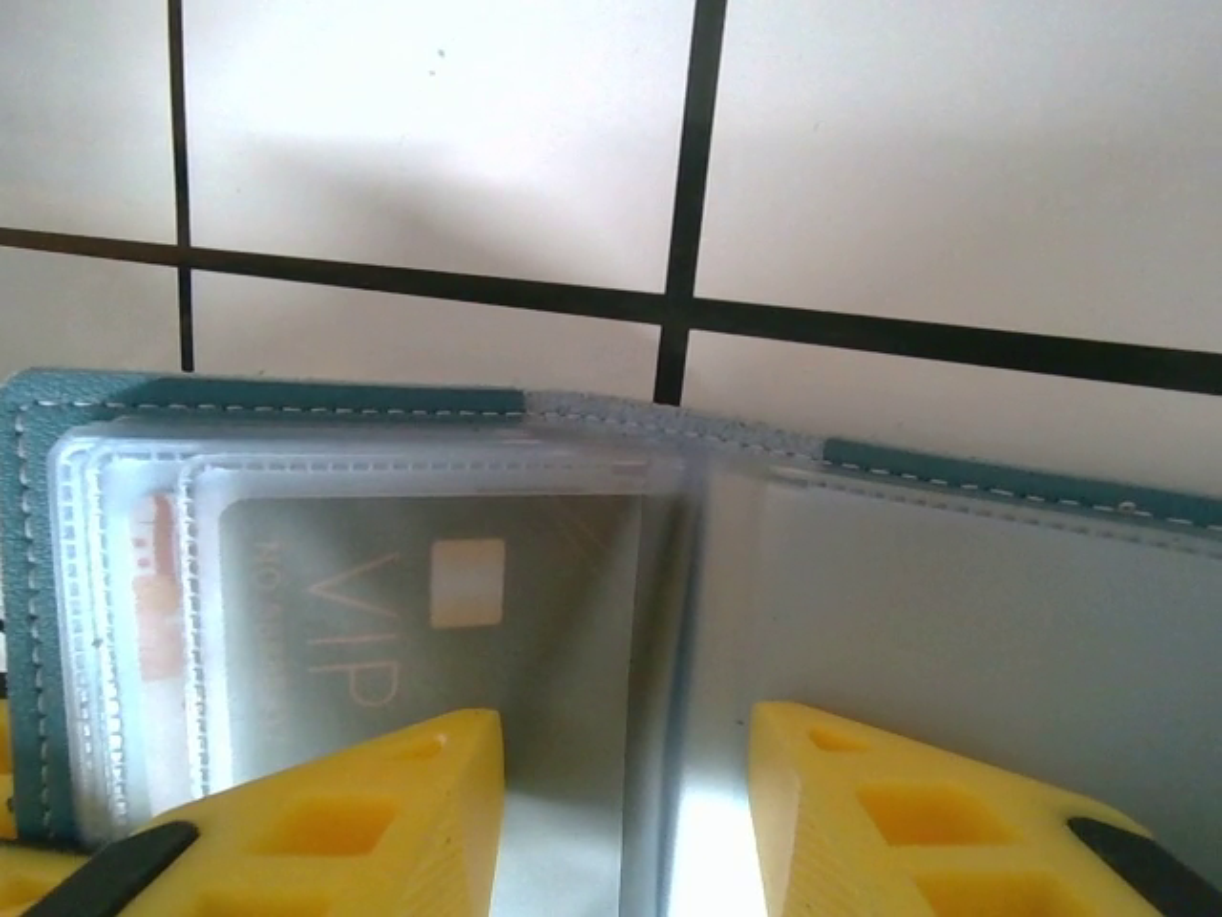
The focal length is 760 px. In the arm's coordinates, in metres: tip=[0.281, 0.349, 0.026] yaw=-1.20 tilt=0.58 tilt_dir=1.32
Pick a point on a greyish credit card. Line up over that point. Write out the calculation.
Greyish credit card: pixel (421, 593)
Going straight down, the gripper lands at: (645, 727)
Offset right in the picture ≈ -0.020 m
Offset up in the picture ≈ 0.021 m
Picture right, in the arm's axes = (cos(yaw), sin(yaw)) = (cos(-1.20), sin(-1.20)) = (0.362, -0.932)
Picture up, in the arm's axes = (-sin(yaw), cos(yaw)) = (0.932, 0.362)
Move = offset right × picture right + offset up × picture up = -0.020 × (0.362, -0.932) + 0.021 × (0.932, 0.362) = (0.012, 0.026) m
Target = tip + move = (0.281, 0.349) + (0.012, 0.026) = (0.293, 0.375) m
Distance to move = √(0.012² + 0.026²) = 0.029 m
Lined up to begin with (within 0.02 m)? 0.029 ≥ 0.02, so no
